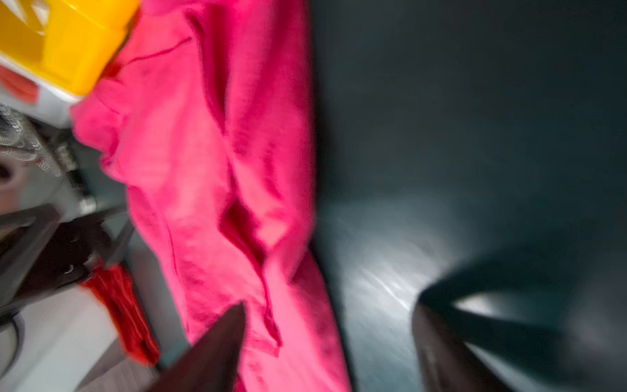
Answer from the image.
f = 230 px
> Tell me the distance from the camera to point x=276, y=74.
Approximately 8.9 cm.
> Measure how far point x=270, y=313 and point x=315, y=121 are from each other.
Approximately 11.2 cm.
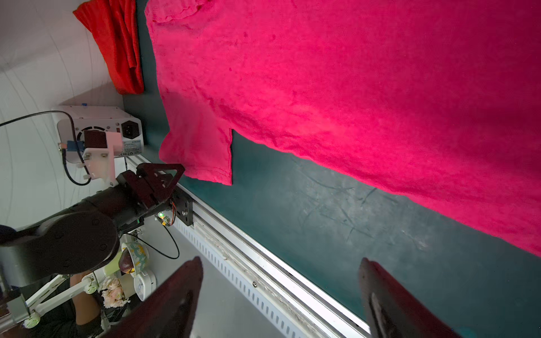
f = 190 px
> Tell me the distance from the camera to point x=493, y=175.
Approximately 13.6 cm.
> Measure how far point x=325, y=308 and point x=276, y=309 are from each other.
Approximately 9.2 cm.
